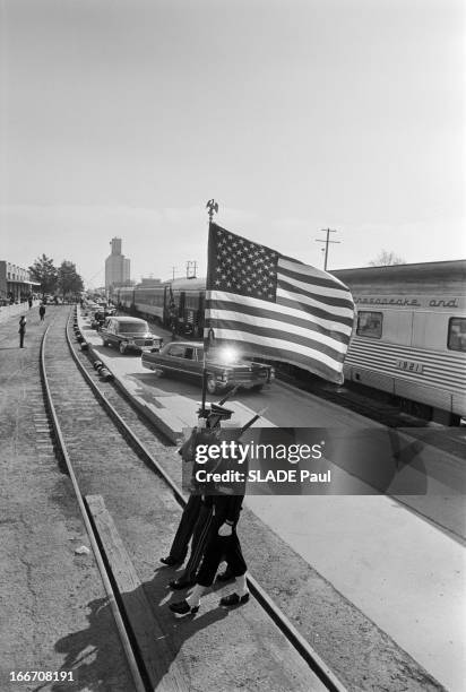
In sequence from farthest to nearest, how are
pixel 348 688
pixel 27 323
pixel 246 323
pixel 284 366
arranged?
pixel 27 323
pixel 284 366
pixel 246 323
pixel 348 688

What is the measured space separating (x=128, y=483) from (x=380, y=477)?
415 centimetres

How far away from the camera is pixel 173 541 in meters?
6.20

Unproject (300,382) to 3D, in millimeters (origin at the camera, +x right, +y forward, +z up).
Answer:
(2303, 18453, -1258)

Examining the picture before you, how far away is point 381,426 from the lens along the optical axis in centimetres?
1247

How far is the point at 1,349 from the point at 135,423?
1652cm

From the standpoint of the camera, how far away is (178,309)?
35938 millimetres

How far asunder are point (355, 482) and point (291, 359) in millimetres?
3208

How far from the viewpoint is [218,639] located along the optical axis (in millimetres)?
4840

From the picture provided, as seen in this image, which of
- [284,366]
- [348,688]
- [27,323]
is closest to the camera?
[348,688]

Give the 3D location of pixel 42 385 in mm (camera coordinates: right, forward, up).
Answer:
(-6064, 17156, -1242)

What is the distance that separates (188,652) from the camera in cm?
464

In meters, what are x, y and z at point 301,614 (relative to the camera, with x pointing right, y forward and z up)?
(0.67, 5.27, -2.62)

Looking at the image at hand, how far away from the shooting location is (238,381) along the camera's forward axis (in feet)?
51.3

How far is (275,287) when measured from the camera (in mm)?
6672

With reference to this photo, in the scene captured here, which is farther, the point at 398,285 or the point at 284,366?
the point at 284,366

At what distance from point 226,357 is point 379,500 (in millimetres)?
8707

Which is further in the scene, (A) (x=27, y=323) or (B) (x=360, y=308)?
(A) (x=27, y=323)

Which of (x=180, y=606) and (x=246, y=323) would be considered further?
(x=246, y=323)

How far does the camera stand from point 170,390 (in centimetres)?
1638

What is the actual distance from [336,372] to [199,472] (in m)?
2.18

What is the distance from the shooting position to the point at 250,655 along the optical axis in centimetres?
463

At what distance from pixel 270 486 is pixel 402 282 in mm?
6771
